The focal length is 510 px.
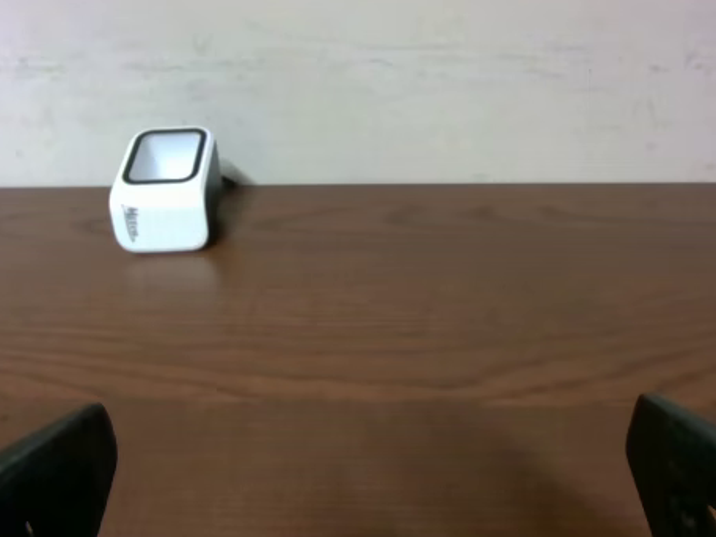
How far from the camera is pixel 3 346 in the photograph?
375 mm

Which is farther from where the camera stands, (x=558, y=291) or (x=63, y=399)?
(x=558, y=291)

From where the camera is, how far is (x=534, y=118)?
0.557 meters

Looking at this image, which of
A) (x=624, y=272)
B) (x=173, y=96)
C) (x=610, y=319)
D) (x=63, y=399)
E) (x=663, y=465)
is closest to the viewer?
(x=663, y=465)

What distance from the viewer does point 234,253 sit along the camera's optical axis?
479 millimetres

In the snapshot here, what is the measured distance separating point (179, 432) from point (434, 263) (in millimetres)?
252

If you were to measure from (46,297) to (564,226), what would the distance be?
47.9 centimetres

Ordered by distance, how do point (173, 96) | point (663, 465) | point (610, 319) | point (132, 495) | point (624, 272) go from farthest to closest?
point (173, 96) → point (624, 272) → point (610, 319) → point (132, 495) → point (663, 465)

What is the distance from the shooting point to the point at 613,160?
577mm

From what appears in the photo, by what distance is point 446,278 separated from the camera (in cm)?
43.2

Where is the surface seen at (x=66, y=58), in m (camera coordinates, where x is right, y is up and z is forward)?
(-0.317, 0.228, 0.551)

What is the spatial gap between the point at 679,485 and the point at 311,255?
1.326ft

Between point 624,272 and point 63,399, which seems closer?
point 63,399

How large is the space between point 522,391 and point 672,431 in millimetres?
250

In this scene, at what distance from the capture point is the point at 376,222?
52.4 cm

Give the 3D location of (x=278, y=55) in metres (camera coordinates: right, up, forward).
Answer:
(-0.084, 0.226, 0.537)

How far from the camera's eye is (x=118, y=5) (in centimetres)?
52.1

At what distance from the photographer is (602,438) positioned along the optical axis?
28.9 cm

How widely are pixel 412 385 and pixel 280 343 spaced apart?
0.332 ft

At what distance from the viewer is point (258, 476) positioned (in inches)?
10.85

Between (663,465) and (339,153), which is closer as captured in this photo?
(663,465)

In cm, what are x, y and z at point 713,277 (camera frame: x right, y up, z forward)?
(30.0, -0.7, 42.3)
